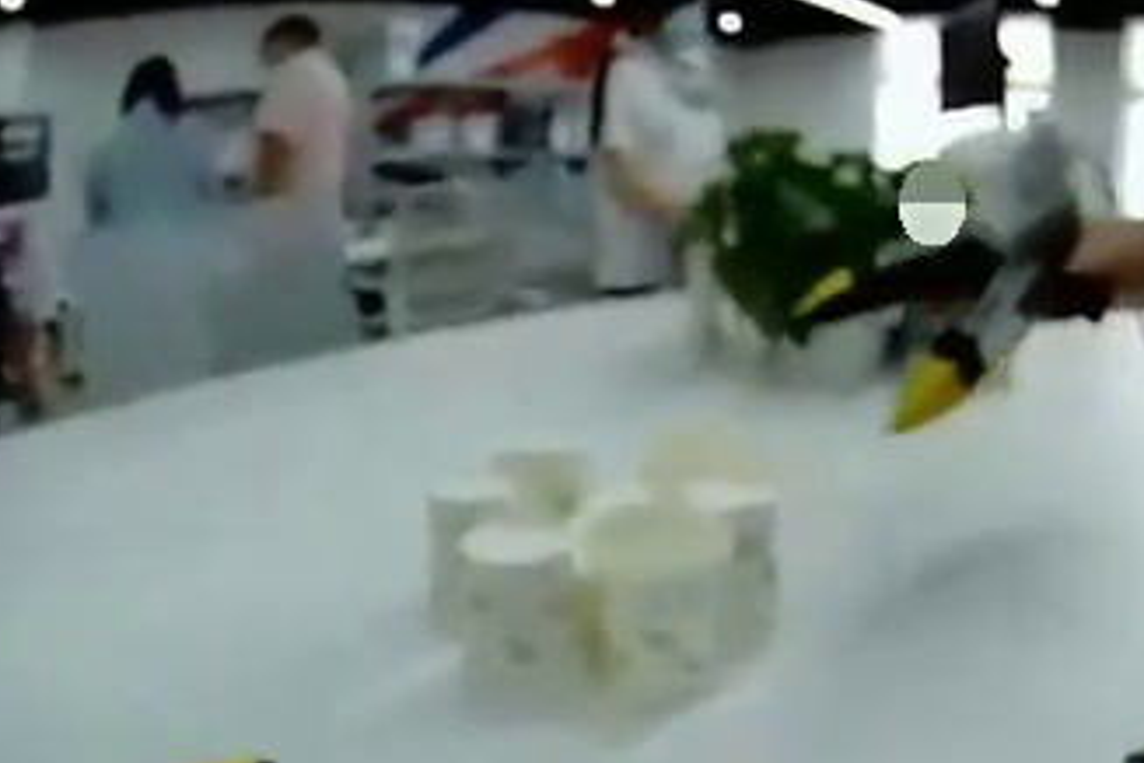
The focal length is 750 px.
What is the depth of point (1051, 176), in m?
0.36
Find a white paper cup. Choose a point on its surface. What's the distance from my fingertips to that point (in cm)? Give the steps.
Where the fingertips would meet: at (670, 737), depth ≈ 12.4 cm
White paper cup: at (659, 558), depth ≈ 35.0 cm
Ahead = object depth − fingertip depth = 35.0 − 12.4 = 22.6 cm
Right of the fingertips ≈ -1.0 cm
Down from the fingertips ≈ 0.0 cm
Straight-line distance = √(ahead² + right² + down²) = √(22.6² + (-1.0)² + 0.0²) = 22.6 cm
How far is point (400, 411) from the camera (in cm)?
82.3
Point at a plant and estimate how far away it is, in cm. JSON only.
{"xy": [792, 215], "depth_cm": 78.9}
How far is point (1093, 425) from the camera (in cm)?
79.0
